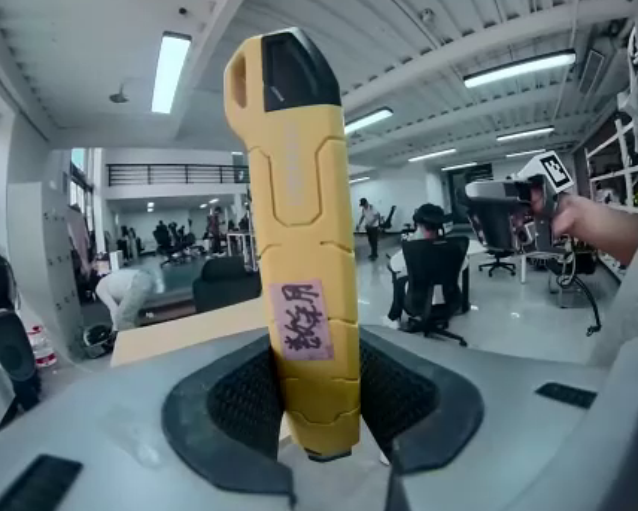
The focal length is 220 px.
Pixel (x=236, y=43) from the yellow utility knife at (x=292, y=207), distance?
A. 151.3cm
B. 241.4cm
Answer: B.
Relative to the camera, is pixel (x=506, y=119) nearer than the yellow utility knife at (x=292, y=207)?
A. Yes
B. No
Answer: B.
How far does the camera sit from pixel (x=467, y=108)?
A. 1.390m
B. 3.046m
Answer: B.
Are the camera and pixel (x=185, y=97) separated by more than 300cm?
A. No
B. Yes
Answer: A.
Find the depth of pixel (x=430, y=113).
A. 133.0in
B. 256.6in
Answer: A.
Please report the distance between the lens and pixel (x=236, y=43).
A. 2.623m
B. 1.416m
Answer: B.
